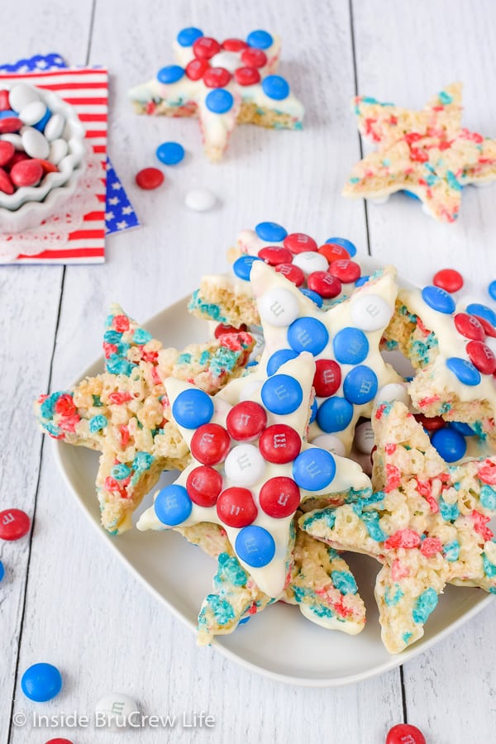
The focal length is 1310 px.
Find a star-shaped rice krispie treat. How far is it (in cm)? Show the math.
Pixel: (252, 468)
Endpoints: (257, 585), (262, 380)
Size in the image = sqrt((262 - 257)^2 + (585 - 380)^2) = 205 px
Real size ≈ 6.9 cm
Distance from the camera = focal length * real size / size in the image = 1310 * 6.9 / 205 = 44.1 cm
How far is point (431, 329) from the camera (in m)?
0.478
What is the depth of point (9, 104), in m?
0.573
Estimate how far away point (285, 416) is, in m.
0.442
